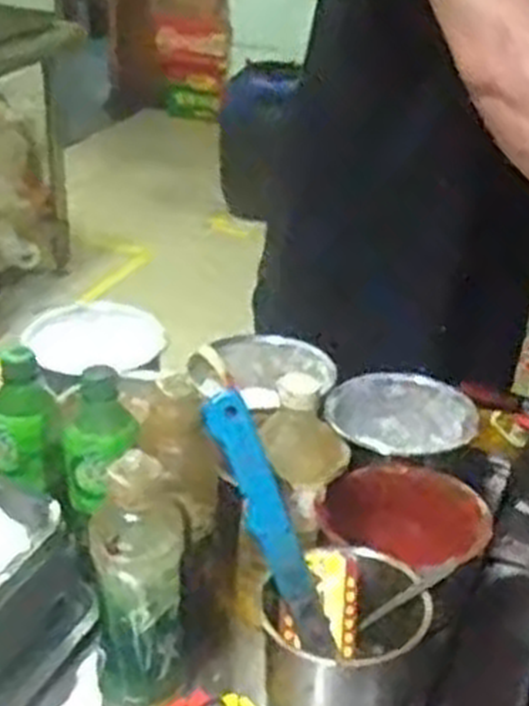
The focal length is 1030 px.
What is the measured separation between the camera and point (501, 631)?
89.9 cm

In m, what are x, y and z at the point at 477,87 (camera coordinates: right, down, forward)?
(0.174, -0.216, 0.839)

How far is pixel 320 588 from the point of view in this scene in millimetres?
796

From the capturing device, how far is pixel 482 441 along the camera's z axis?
1.075 metres

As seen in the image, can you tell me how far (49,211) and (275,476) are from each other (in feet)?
7.009

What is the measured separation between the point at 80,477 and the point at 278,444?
0.574 ft

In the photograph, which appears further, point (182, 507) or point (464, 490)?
point (464, 490)

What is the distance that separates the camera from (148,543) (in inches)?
28.58

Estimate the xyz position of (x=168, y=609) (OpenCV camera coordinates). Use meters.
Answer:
(-0.070, 0.189, 0.757)

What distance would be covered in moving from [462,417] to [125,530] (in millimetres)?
437

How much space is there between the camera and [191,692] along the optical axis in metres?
0.809

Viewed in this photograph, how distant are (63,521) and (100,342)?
26.1 centimetres

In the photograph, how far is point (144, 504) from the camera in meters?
0.725

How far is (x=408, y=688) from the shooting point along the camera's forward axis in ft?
2.713

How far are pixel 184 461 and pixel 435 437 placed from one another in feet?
1.172

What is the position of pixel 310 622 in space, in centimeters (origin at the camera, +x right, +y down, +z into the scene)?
(3.6, 20.9, 79.1)

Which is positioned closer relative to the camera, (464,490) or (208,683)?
(208,683)

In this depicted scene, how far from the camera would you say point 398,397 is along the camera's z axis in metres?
1.062

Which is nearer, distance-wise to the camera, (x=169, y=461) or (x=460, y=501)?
(x=169, y=461)

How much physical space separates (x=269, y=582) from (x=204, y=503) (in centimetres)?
8.2

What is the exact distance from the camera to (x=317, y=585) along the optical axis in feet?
2.608
